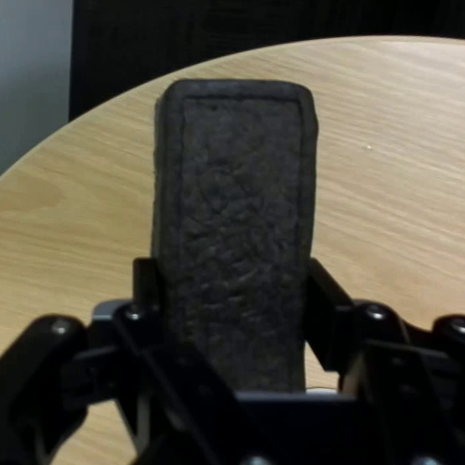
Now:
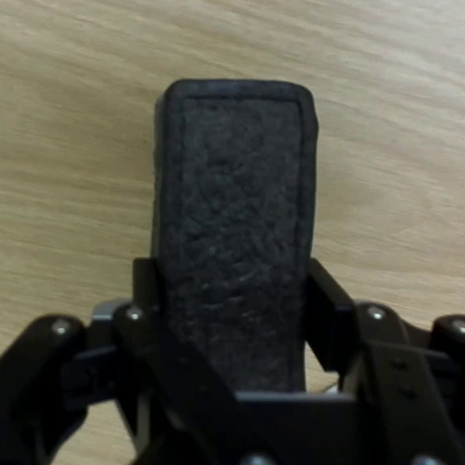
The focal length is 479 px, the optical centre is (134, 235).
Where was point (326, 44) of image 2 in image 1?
hidden
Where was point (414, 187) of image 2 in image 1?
[342, 266]
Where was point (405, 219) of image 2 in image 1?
hidden
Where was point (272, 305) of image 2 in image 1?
moved
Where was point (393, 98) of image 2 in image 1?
[327, 210]
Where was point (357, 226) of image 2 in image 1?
hidden
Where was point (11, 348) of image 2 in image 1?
on the gripper
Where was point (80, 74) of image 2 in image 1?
[123, 184]
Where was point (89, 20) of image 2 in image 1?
[131, 152]
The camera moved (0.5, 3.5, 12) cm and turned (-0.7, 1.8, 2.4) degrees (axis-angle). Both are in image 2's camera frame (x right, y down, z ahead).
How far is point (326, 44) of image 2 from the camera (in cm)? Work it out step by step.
Same point in image 1: hidden, so can't triangulate
Depth by eye: about 21.2 cm
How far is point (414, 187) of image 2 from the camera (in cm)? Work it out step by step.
Same point in image 1: (342, 266)
Lens distortion: small
With the camera's turn undone = (342, 266) rotated by (0.7, -1.8, -2.4) degrees = (325, 251)
Shift in x = 325 - 414 = -89 px
Pixels from centre = 325 - 134 = 191 px
Depth = (focal length * move right - pixels from centre * move ahead) / shift = (479 * 0.5 - 191 * 12) / (-89) = (239.5 - 2292) / (-89) = -2052.5 / (-89) = 23.1 cm
